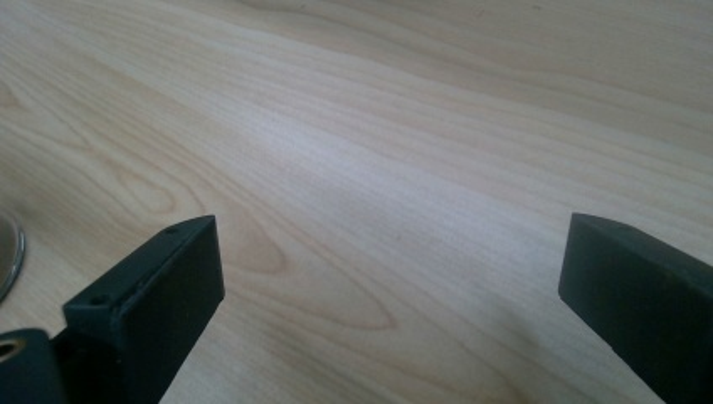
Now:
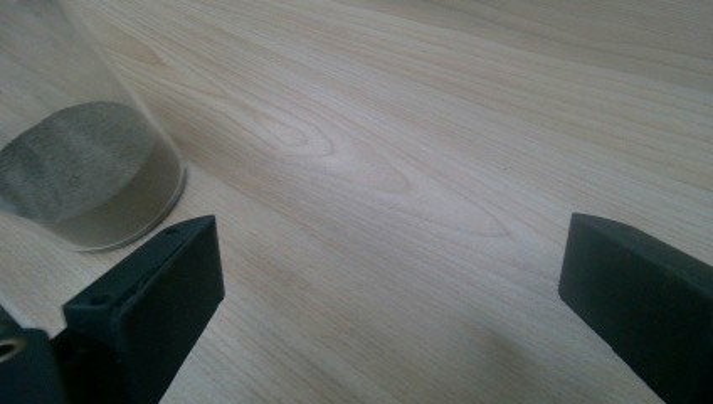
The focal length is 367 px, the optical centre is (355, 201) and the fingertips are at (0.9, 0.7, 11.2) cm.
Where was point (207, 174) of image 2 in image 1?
[51, 254]
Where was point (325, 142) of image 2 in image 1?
[195, 206]
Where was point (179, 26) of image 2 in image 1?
[45, 55]
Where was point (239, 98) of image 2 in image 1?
[104, 150]
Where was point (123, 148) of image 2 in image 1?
out of view
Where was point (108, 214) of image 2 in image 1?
out of view
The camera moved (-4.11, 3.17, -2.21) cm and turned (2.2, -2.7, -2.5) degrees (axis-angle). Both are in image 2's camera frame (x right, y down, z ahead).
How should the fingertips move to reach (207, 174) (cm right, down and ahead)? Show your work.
Match in image 1: (51, 254)
Lens distortion: small
Corrected for the turn = (51, 254) rotated by (-2.2, 2.7, 2.5) degrees = (75, 254)
Disparity in x = 75 - 207 = -132 px
Pixels from centre = 75 - 355 = -280 px
Depth = (focal length * move right - pixels from centre * move ahead) / disparity = (367 * (-4.11) - (-280) * (-2.21)) / (-132) = (-1508.37 - 618.8) / (-132) = -2127.17 / (-132) = 16.1 cm
Right of the camera = (x - centre x) * depth / focal length = (207 - 355) * 16.1 / 367 = -6.5 cm
Down from the camera = (y - centre y) * depth / focal length = (174 - 201) * 16.1 / 367 = -1.2 cm
From the fingertips = (right, down, depth) - fingertips = (-6.5, -1.2, 16.1) - (0.9, 0.7, 11.2) = (-7.4, -1.9, 4.9) cm
Between the fingers? no
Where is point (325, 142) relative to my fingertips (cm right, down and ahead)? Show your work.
Match in image 1: (195, 206)
Lens distortion: small
Corrected for the turn = (195, 206) rotated by (-2.2, 2.7, 2.5) degrees = (215, 213)
Disparity in x = 215 - 325 = -110 px
Pixels from centre = 215 - 355 = -140 px
Depth = (focal length * move right - pixels from centre * move ahead) / disparity = (367 * (-4.11) - (-140) * (-2.21)) / (-110) = (-1508.37 - 309.4) / (-110) = -1817.77 / (-110) = 16.5 cm
Right of the camera = (x - centre x) * depth / focal length = (325 - 355) * 16.5 / 367 = -1.3 cm
Down from the camera = (y - centre y) * depth / focal length = (142 - 201) * 16.5 / 367 = -2.7 cm
From the fingertips = (right, down, depth) - fingertips = (-1.3, -2.7, 16.5) - (0.9, 0.7, 11.2) = (-2.2, -3.4, 5.3) cm
Between the fingers? no
